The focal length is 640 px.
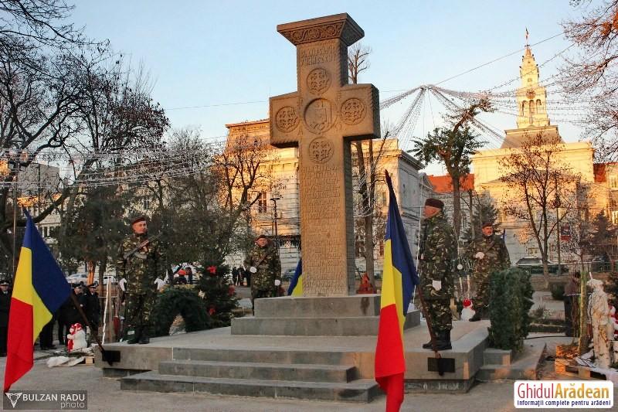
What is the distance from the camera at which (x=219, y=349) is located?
9320 millimetres

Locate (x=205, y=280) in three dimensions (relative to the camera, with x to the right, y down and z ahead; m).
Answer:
(-2.92, 2.08, 17.89)

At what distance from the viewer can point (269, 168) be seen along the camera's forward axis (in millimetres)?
46469

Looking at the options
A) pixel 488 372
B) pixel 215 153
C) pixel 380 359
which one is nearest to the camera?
pixel 380 359

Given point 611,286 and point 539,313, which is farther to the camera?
point 539,313

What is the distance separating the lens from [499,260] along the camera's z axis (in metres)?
13.4

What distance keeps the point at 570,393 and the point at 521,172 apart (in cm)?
3285

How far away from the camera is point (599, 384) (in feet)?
25.1

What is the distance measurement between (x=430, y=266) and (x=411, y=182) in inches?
2382

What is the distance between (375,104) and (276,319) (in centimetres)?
417

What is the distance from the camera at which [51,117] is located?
2439 centimetres

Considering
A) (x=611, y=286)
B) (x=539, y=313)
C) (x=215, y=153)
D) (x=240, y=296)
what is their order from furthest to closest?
(x=240, y=296) → (x=215, y=153) → (x=539, y=313) → (x=611, y=286)

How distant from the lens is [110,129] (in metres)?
27.4

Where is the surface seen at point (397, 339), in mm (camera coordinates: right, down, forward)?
(904, 1367, 6520)

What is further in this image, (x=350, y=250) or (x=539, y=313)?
(x=539, y=313)

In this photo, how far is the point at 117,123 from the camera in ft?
91.7

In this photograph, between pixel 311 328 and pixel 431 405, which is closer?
pixel 431 405

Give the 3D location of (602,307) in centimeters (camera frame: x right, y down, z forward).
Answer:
(441, 152, 956)

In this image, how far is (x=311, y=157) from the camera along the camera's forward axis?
38.0ft

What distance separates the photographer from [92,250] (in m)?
28.5

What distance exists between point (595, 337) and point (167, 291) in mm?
7515

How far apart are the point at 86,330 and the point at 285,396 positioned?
33.1ft

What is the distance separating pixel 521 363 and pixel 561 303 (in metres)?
20.4
